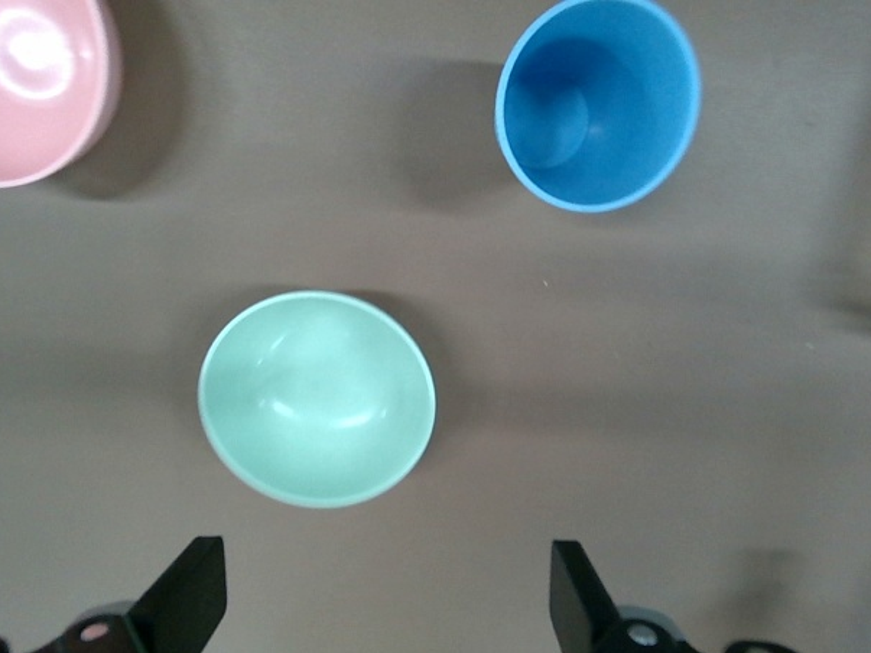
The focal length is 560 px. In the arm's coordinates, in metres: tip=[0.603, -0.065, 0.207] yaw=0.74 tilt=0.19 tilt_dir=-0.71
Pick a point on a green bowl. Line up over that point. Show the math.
Green bowl: pixel (318, 393)
Going straight down, the gripper lands at: (401, 354)
Error right in the picture ≈ -0.056 m
Error up in the picture ≈ -0.032 m
Picture right, in the arm's axes = (cos(yaw), sin(yaw)) = (cos(0.74), sin(0.74)) = (0.738, 0.674)
Picture up, in the arm's axes = (-sin(yaw), cos(yaw)) = (-0.674, 0.738)
Move = error right · picture right + error up · picture up = -0.056 · (0.738, 0.674) + (-0.032) · (-0.674, 0.738) = (-0.020, -0.061) m
New position = tip + move = (0.603, -0.065) + (-0.020, -0.061) = (0.583, -0.126) m
Distance to move = √((-0.020)² + (-0.061)²) = 0.064 m
Lined up already (within 0.02 m)? 0.064 ≥ 0.02, so no
